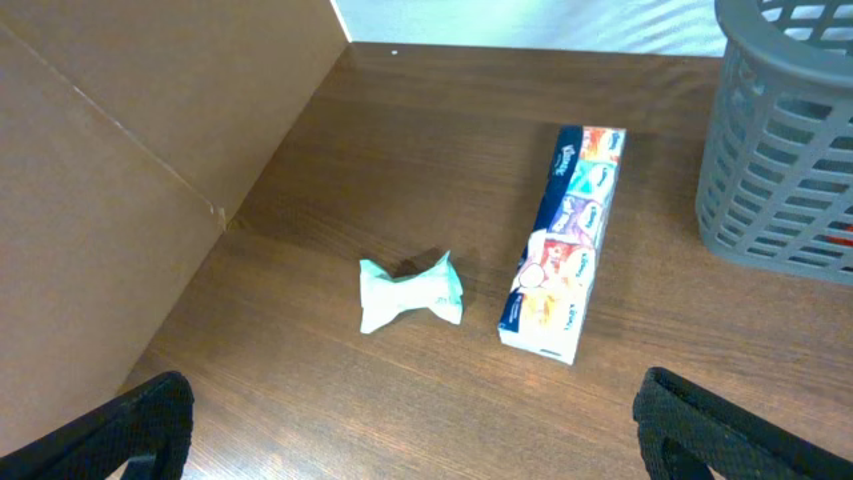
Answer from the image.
What is the projected distance from the fingertips to the basket at [775, 195] along the approach direction? The basket at [775, 195]: 22.3cm.
from the fingertips, is the colourful long box at [543, 315] under 50cm away yes
How far do the fingertips need to slide left or right to match up with the basket at [775, 195]? Close to 25.2cm to the right.
